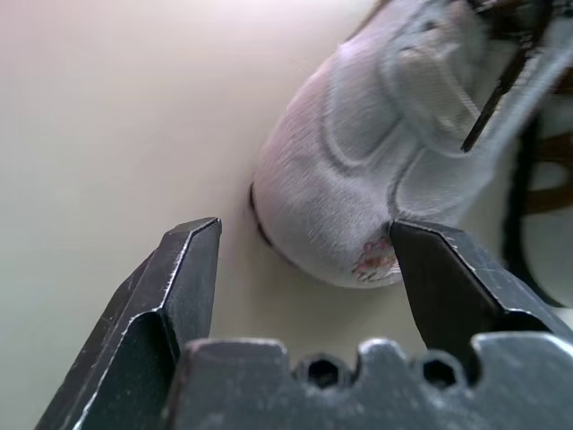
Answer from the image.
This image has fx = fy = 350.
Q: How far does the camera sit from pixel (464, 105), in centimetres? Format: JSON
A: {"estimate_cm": 10.2}
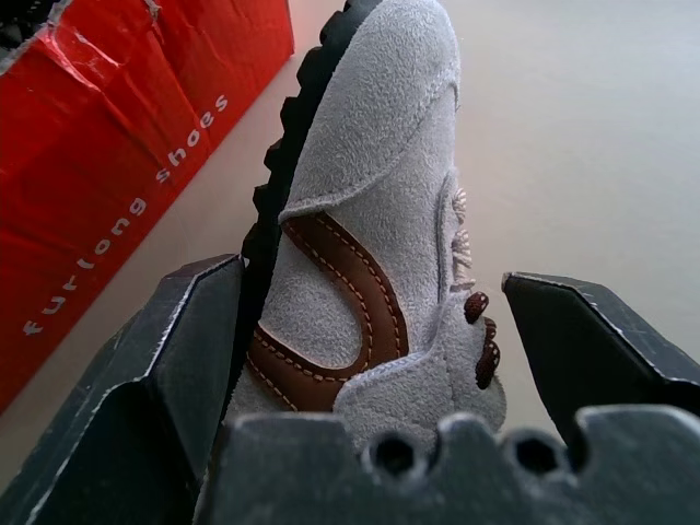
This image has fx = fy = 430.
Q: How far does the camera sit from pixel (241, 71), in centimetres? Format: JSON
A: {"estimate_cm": 16.6}
